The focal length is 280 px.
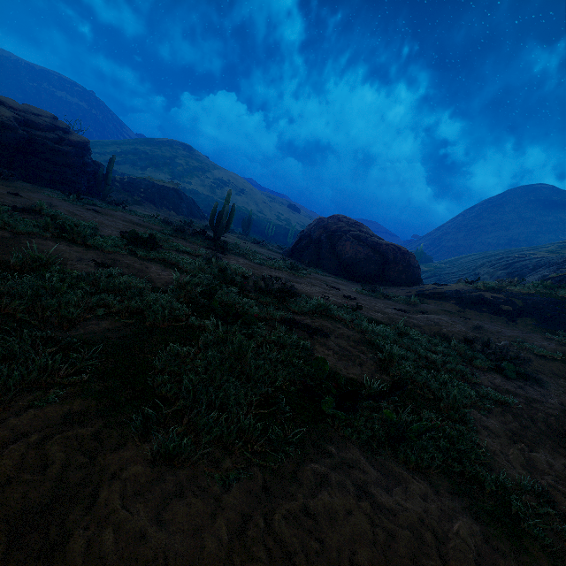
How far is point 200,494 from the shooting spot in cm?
164

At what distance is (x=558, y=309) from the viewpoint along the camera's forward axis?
13.2 metres

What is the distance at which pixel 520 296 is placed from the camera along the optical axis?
46.4 feet

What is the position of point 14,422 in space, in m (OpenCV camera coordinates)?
(-1.63, 0.85, 1.72)

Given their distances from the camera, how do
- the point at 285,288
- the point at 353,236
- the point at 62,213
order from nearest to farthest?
the point at 285,288, the point at 62,213, the point at 353,236

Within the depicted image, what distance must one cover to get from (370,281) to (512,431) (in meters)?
15.7

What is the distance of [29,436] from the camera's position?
167 cm

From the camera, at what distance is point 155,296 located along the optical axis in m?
4.25

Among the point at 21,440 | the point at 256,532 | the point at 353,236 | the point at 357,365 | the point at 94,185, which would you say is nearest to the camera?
the point at 256,532

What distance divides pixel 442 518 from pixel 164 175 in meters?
71.7

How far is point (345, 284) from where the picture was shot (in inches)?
629

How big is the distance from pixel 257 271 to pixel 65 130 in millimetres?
20898

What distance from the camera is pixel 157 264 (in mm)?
6965

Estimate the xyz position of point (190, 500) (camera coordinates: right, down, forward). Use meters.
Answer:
(-0.52, 1.22, 1.59)

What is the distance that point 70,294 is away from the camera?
11.1ft

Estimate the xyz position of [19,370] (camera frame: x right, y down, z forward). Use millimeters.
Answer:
(-1858, 615, 1998)

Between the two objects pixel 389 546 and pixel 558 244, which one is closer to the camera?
pixel 389 546

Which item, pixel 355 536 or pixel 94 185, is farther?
pixel 94 185

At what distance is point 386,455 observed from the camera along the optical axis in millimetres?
2488

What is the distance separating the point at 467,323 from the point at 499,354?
4.71m

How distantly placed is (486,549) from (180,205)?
3735cm

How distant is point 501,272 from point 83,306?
133ft

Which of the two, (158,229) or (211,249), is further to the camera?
(158,229)
